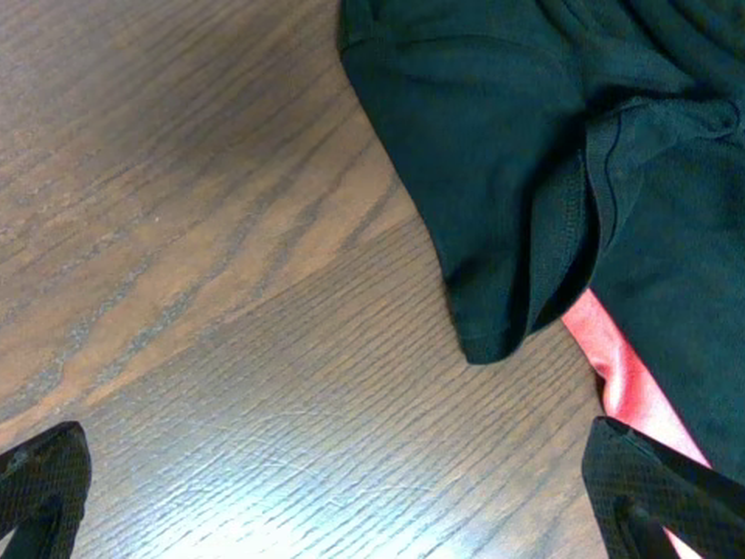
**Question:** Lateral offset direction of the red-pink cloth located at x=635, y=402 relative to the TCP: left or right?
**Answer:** right

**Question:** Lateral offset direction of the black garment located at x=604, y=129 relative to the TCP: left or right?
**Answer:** right

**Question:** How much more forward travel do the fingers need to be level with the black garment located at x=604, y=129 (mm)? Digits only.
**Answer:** 172

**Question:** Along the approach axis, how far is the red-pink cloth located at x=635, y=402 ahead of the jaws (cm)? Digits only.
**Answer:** 13.1

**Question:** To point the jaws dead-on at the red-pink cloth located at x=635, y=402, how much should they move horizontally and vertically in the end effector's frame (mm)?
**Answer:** 151 to the right; 90 down

